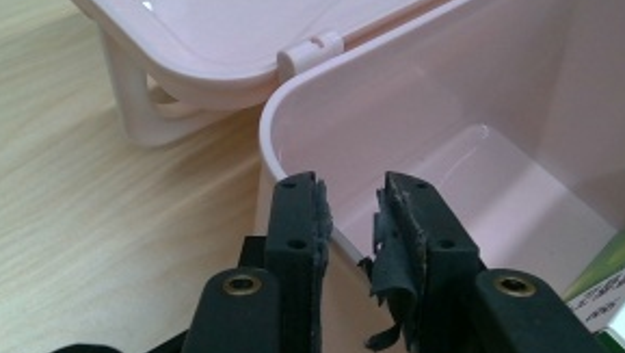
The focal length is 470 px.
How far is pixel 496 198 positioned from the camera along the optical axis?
28.5 centimetres

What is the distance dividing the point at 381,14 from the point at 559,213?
0.625 ft

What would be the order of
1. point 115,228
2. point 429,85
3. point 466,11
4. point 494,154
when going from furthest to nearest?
point 494,154 > point 115,228 > point 429,85 > point 466,11

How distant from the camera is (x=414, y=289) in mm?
79

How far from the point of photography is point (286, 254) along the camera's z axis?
7.7 cm

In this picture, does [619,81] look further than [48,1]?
No

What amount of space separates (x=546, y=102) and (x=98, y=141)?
0.853ft

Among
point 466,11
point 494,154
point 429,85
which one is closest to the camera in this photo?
point 466,11

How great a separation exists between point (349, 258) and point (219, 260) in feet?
0.499

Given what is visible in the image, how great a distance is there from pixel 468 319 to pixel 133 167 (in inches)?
8.61

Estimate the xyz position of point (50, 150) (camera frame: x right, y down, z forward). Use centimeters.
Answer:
(-14.0, -1.4, 25.1)

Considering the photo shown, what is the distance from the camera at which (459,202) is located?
0.278 m

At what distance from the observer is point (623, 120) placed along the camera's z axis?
252mm

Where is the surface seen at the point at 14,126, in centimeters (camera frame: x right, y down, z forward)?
(-16.3, -2.7, 25.5)

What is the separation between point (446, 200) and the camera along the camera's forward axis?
10.91 inches

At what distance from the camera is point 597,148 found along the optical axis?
0.889 ft

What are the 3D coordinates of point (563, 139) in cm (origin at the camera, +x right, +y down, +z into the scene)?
(15.3, -2.2, 28.6)

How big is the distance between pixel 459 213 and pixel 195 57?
0.587ft

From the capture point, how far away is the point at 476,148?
30.5cm

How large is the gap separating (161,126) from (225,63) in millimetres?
78

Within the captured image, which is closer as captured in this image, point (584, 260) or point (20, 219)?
point (20, 219)

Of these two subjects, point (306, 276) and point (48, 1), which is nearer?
point (306, 276)

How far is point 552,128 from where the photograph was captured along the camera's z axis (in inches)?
11.31
